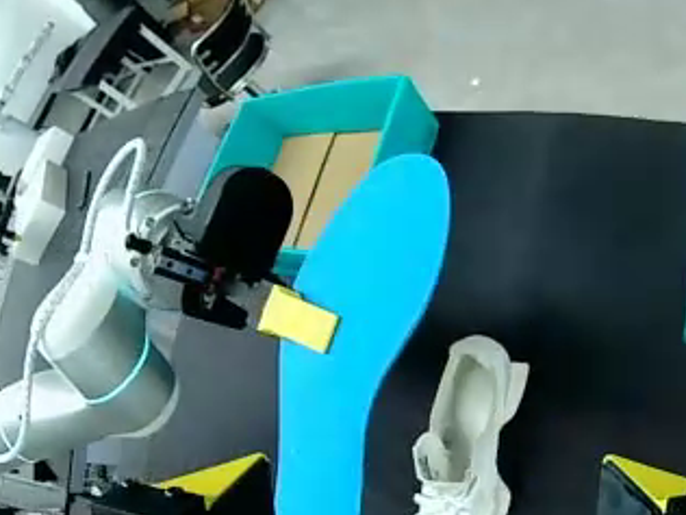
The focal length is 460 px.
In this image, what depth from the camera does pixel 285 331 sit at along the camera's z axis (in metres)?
0.244

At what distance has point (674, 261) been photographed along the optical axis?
0.468m

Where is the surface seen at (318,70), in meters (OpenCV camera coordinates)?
(-0.172, -1.028, 2.386)

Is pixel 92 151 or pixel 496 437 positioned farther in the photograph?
pixel 92 151

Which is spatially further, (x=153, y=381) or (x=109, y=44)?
(x=109, y=44)

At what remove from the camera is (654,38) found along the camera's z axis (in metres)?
1.394

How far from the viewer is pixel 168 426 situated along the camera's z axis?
860 mm

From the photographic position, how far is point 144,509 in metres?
0.070

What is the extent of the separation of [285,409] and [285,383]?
0.015 metres

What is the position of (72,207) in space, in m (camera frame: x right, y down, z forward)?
(-1.122, -0.222, 1.634)

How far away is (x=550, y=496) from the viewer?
17.86 inches

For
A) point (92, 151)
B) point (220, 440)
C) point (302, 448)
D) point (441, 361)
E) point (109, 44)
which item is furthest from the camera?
point (109, 44)

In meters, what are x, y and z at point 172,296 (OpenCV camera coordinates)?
(-0.129, 0.027, 0.327)

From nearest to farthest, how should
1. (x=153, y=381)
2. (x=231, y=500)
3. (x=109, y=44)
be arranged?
(x=231, y=500) < (x=153, y=381) < (x=109, y=44)

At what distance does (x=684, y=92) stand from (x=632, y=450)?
1.507m

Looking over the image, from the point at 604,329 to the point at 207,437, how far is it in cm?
70.1

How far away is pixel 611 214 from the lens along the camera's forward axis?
21.11 inches

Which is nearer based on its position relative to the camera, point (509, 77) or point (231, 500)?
point (231, 500)

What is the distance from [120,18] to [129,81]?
4.151ft

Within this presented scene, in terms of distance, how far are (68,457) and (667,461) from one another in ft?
4.747

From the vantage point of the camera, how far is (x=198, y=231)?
0.302 metres

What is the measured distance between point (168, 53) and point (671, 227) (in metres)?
3.635

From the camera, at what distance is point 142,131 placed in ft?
4.842
